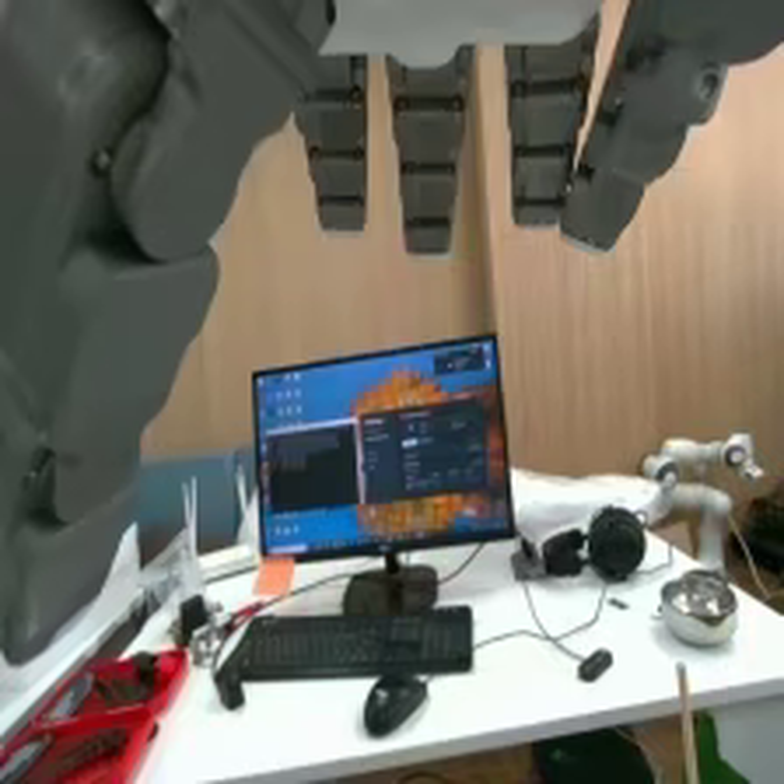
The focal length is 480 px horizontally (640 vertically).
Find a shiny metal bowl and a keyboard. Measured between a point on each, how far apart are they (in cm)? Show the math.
Shiny metal bowl: at (701, 607), depth ≈ 75.9 cm
Keyboard: at (435, 642), depth ≈ 83.2 cm
Gap in the image plane ≈ 42.5 cm
Depth gap = 83.2 - 75.9 = 7.3 cm
Distance = √(gap in the image plane² + depth gap²) = √(42.5² + 7.3²) = 43.1 cm
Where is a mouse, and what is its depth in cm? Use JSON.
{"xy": [393, 701], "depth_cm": 68.1}
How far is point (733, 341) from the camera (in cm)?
267.6
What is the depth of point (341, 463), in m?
1.043
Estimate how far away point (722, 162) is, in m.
2.633
